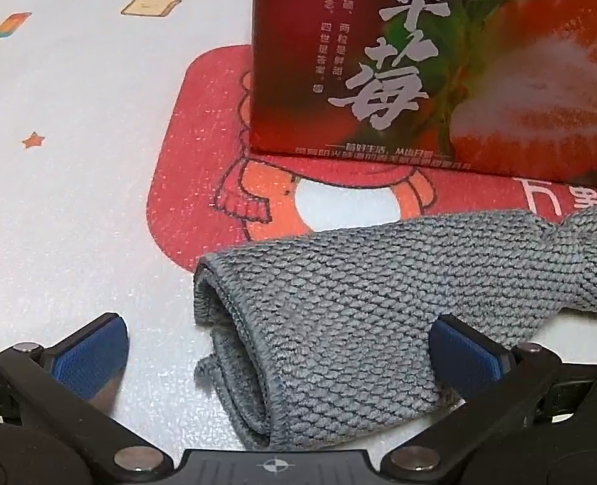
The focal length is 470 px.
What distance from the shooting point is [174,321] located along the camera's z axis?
0.160 metres

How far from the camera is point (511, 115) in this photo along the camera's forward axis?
0.194 metres

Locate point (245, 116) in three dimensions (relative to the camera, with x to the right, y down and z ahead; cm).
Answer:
(-2.7, -6.5, 23.4)

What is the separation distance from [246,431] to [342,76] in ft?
0.452

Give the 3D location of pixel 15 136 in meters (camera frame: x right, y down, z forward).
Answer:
(-0.148, -0.053, 0.208)

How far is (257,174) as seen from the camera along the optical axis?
209mm

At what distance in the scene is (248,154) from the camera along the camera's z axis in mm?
216

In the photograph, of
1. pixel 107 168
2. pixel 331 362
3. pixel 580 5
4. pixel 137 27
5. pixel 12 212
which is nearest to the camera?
pixel 331 362

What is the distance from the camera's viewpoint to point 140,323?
0.158 metres

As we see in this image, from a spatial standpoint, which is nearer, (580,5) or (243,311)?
(243,311)

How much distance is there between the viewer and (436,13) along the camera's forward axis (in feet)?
0.515

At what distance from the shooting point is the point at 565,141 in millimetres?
204

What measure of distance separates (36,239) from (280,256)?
10.8 centimetres

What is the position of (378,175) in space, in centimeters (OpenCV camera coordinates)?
(3.7, -3.1, 21.6)

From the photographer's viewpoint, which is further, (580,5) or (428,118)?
(428,118)

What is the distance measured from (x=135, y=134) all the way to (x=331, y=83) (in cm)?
10.1

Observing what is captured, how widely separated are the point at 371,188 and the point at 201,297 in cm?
9.8

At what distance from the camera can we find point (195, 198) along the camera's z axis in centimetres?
19.7

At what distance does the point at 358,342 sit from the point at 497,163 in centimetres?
13.9

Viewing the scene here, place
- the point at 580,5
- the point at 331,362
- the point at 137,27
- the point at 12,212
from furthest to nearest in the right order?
the point at 137,27
the point at 12,212
the point at 580,5
the point at 331,362

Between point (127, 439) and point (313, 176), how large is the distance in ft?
0.531

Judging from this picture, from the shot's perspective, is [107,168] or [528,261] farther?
[107,168]

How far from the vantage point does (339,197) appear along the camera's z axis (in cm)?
20.6
